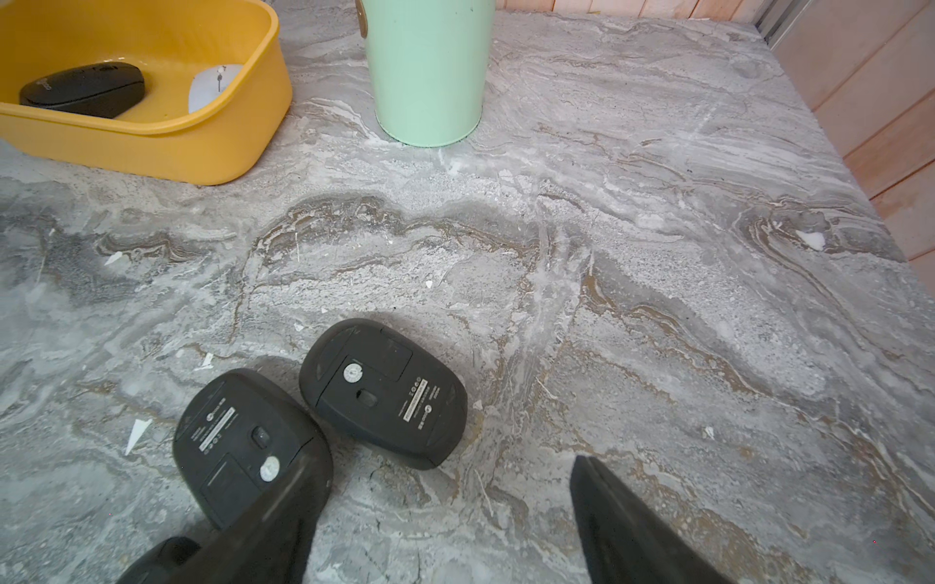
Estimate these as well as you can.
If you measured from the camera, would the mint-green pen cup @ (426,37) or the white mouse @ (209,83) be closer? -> Closer: the mint-green pen cup
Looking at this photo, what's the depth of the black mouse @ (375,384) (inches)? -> Depth: 7.3 inches.
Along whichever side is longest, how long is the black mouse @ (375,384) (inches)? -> It comes to about 3.9 inches.
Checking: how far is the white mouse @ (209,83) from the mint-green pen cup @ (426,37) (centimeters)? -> About 21.6 centimeters, straight-line.
